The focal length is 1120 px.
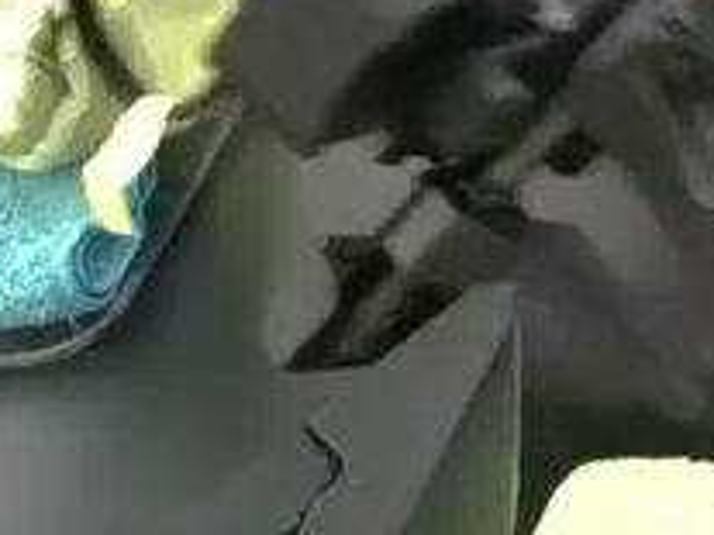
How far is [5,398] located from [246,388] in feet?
0.29

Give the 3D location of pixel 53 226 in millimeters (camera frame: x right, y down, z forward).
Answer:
(-103, -16, 418)

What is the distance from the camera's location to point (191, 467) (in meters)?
0.35

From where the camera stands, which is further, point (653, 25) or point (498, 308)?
point (653, 25)

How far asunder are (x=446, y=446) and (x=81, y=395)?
340 millimetres

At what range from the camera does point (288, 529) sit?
6.5 centimetres

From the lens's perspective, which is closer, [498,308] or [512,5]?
[498,308]

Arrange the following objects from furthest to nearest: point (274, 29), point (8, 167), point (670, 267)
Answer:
1. point (8, 167)
2. point (670, 267)
3. point (274, 29)

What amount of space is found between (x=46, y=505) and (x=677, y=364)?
0.628 ft

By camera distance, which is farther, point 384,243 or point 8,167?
point 8,167

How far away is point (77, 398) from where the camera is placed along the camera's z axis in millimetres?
398

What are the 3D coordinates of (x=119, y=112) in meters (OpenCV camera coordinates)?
(-0.087, -0.059, 0.441)

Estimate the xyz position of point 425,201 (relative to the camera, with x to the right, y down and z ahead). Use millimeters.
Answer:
(19, -18, 297)

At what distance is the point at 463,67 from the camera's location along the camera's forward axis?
27.5cm

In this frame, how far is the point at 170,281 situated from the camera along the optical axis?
436 mm

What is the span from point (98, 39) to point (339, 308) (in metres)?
0.17

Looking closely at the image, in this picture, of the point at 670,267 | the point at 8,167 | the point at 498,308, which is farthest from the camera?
the point at 8,167

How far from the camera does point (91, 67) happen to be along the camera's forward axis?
42.7cm

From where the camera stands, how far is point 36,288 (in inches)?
15.98

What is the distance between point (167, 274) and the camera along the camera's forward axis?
439 millimetres

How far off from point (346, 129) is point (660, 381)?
0.11 meters

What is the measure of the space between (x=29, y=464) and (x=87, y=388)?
3.2 cm

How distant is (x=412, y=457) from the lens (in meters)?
0.07
